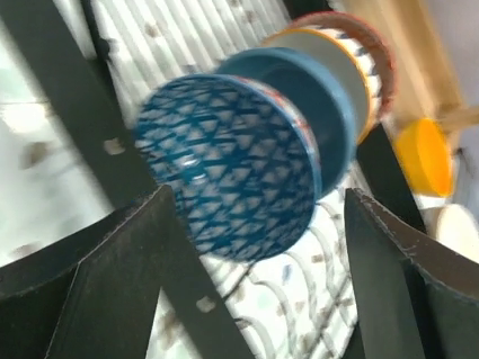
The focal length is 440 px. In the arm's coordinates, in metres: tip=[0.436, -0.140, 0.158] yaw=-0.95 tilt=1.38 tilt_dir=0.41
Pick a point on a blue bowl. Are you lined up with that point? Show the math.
Blue bowl: at (215, 138)
Where the gripper would land if it went straight down: (61, 246)
Error right in the picture: about 0.053 m
Error up in the picture: about 0.064 m
Picture right, in the arm's axes = (cos(yaw), sin(yaw)) = (cos(-0.95), sin(-0.95)) = (0.582, -0.813)
Picture up, in the arm's axes = (-sin(yaw), cos(yaw)) = (0.813, 0.582)
Move = error right * picture right + error up * picture up = 0.053 * (0.582, -0.813) + 0.064 * (0.813, 0.582) = (0.083, -0.006) m
Goal = tip + move = (0.436, -0.140) + (0.083, -0.006) = (0.519, -0.146) m
Distance to move = sqrt(0.083^2 + (-0.006)^2) = 0.083 m
Lined up (within 0.02 m)? 0.083 >= 0.02, so no
